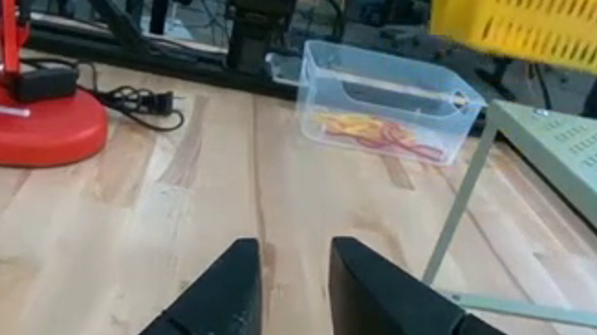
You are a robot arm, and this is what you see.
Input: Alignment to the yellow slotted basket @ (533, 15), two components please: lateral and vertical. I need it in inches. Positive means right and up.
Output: [6.7, 0.6]
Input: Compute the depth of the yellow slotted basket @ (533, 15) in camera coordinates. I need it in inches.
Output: 15.2
